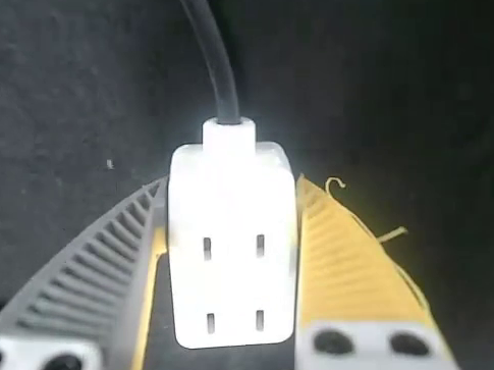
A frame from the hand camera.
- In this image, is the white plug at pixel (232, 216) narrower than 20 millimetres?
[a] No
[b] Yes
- [a] No
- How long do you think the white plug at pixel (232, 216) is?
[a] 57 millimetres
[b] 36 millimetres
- [a] 57 millimetres
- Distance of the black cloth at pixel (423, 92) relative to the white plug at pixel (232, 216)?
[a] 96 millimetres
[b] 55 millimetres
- [b] 55 millimetres
